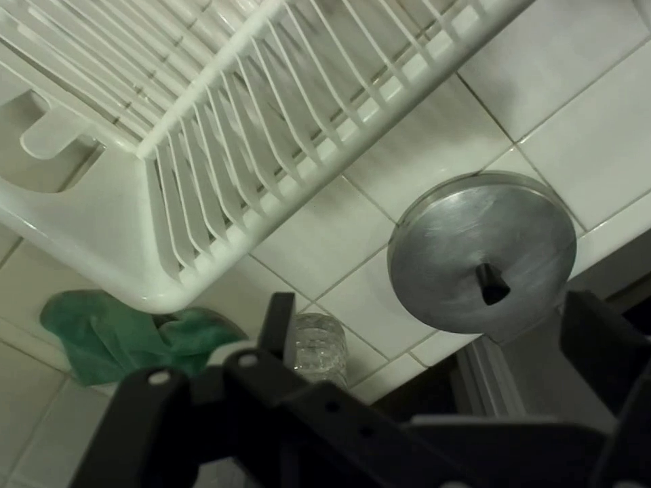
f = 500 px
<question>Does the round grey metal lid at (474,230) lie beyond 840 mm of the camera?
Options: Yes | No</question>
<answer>No</answer>
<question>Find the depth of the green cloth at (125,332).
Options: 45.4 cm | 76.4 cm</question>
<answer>45.4 cm</answer>
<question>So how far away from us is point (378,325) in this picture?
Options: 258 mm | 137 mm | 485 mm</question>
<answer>485 mm</answer>
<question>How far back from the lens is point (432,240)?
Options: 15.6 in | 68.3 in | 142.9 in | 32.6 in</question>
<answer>15.6 in</answer>
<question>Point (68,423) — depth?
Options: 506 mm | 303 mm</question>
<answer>506 mm</answer>
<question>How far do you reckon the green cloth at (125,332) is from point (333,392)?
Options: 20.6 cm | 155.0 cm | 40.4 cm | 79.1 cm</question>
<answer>40.4 cm</answer>
